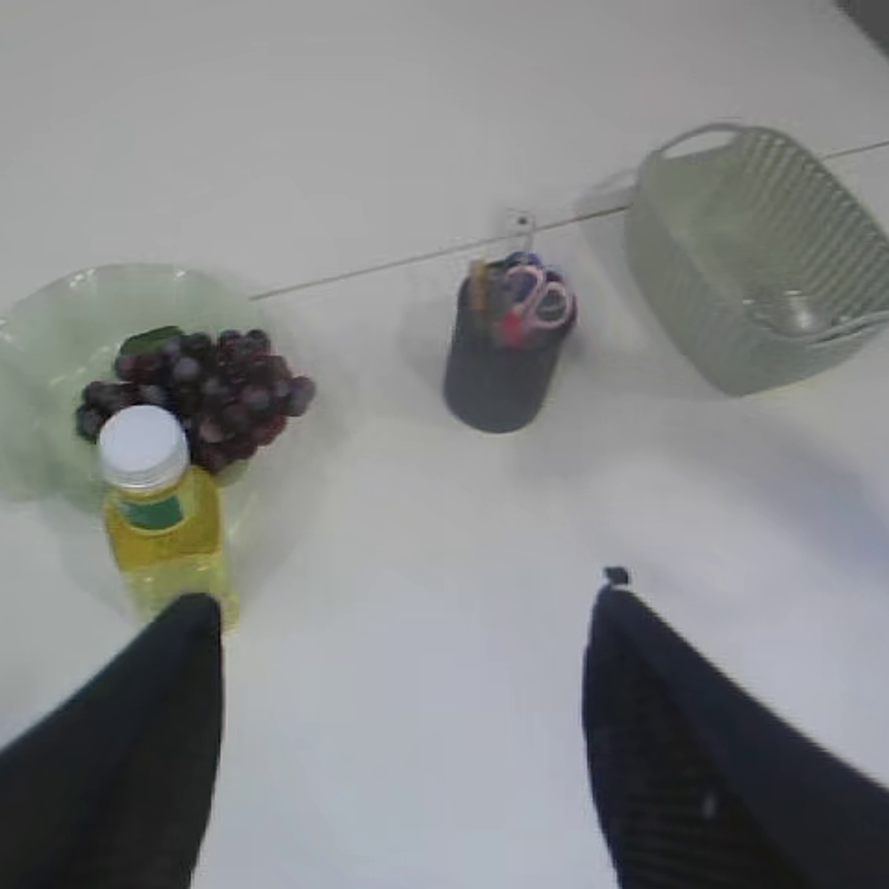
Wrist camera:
**To grab the bottle, do I steer left or right?**
left

**how far do I still have to push forward to be even with the bottle
(Unit: cm)**
31.3

